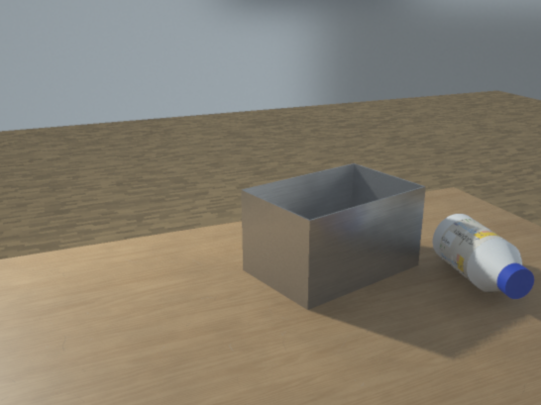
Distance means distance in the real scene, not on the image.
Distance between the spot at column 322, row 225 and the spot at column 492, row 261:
163 mm
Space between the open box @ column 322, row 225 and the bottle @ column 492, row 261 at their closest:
16 mm
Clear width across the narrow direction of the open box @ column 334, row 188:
99 mm
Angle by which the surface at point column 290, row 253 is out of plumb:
0 deg
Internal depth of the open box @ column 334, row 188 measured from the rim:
85 mm
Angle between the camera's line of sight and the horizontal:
20 deg
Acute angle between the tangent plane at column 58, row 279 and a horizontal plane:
0 deg
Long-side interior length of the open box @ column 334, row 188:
148 mm
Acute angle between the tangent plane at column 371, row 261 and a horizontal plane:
90 deg
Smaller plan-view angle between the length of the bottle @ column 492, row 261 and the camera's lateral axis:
75 deg
